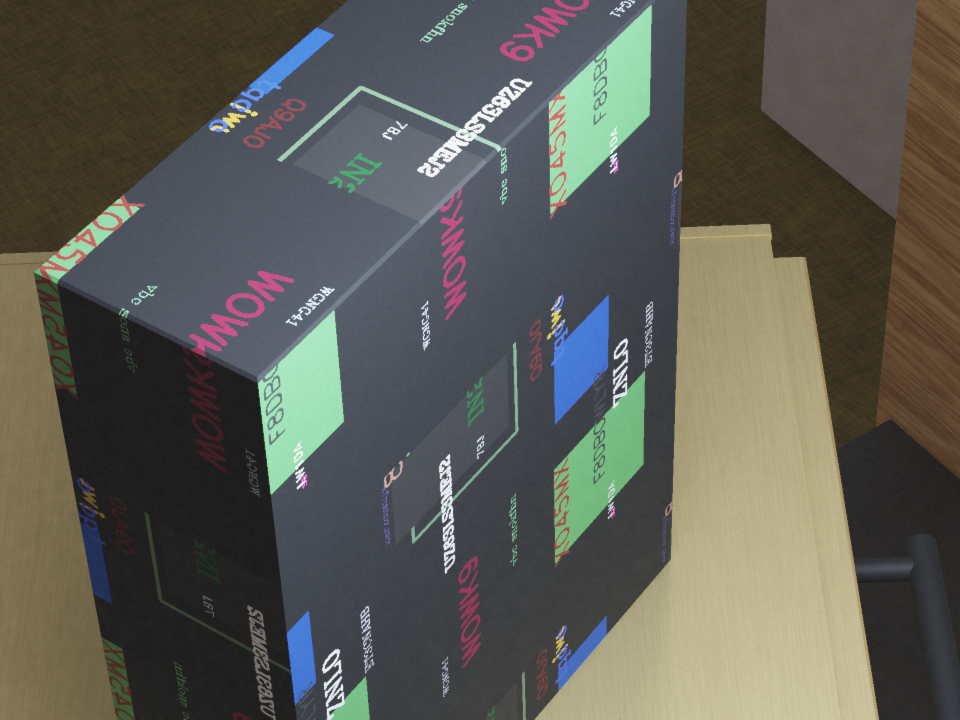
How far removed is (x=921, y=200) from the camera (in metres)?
1.52

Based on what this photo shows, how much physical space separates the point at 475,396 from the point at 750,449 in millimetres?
210

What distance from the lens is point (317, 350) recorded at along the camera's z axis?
629 mm

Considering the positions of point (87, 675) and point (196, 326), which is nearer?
point (196, 326)

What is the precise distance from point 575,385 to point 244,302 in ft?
0.48

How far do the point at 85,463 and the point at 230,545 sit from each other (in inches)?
1.70

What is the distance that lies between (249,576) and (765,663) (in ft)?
0.73

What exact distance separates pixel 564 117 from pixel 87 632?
0.25m

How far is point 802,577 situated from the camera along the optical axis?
0.86m

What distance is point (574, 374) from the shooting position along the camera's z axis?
29.52 inches

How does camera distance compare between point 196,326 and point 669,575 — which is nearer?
point 196,326

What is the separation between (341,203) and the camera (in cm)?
65.1

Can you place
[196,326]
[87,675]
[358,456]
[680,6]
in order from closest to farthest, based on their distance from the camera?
[196,326], [358,456], [680,6], [87,675]

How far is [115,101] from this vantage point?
3092 millimetres

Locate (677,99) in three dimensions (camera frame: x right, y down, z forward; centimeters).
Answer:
(5.0, -6.6, 73.5)

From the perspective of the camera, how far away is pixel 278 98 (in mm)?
678

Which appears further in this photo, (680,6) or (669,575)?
(669,575)

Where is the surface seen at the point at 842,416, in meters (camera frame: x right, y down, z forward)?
(0.341, 0.053, 2.732)

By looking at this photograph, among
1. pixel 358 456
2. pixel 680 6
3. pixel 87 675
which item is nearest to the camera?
pixel 358 456

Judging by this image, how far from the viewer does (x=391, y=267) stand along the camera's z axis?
2.106 feet

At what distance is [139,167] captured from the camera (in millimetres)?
3014

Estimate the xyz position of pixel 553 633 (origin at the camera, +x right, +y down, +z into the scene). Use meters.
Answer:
(0.020, 0.076, 0.809)

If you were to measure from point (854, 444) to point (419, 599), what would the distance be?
0.93 m
